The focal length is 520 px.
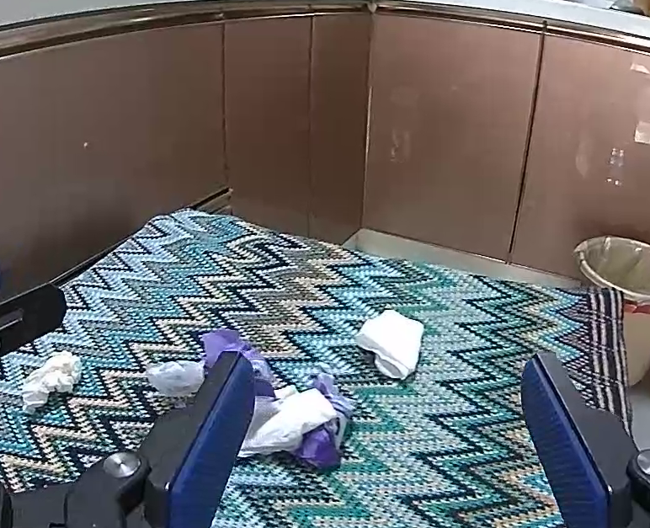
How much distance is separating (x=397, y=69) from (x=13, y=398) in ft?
3.919

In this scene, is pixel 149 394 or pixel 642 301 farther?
pixel 642 301

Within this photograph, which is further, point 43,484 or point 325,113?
point 325,113

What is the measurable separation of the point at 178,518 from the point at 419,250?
4.792 feet

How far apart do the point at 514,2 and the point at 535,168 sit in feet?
1.395

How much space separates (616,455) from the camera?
7.7cm

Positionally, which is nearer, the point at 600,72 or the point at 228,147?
the point at 228,147

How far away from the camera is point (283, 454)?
0.370 metres

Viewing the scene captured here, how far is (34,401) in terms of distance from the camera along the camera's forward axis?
378 millimetres

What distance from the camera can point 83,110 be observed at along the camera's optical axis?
608 mm

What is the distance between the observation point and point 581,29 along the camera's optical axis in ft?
3.331

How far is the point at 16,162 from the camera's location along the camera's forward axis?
539mm

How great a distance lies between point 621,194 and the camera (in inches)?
44.82

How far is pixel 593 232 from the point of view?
47.92 inches

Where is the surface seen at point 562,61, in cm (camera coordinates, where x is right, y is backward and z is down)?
(56.1, -107.5, -48.4)

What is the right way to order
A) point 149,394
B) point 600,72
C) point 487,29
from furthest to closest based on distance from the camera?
1. point 487,29
2. point 600,72
3. point 149,394

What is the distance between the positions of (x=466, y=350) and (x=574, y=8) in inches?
38.01

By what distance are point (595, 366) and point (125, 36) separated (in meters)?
0.696

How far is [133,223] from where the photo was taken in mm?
751

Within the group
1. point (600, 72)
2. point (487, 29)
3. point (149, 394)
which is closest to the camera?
point (149, 394)

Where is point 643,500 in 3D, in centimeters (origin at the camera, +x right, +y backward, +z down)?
(5.1, -6.8, 4.1)

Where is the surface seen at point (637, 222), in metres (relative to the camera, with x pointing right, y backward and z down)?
(0.793, -1.146, -0.097)

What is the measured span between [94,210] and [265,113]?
43.0 cm
